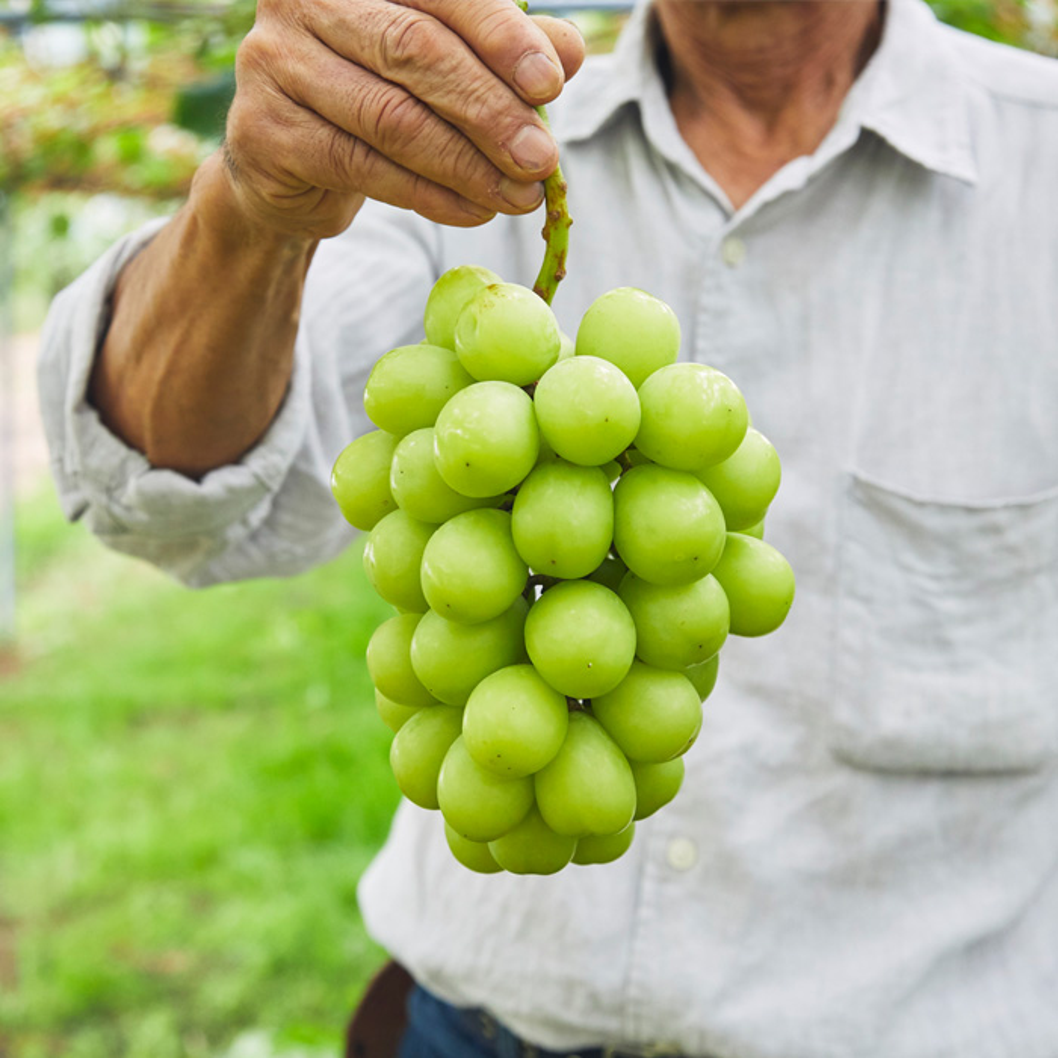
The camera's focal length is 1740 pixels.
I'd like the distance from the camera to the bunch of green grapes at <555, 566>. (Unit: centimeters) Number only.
45.0
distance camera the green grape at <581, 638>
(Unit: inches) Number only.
17.6
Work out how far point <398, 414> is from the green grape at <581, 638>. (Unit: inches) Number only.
3.3
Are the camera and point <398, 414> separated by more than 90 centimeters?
no
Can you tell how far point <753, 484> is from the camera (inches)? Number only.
18.6
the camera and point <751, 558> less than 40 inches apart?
yes
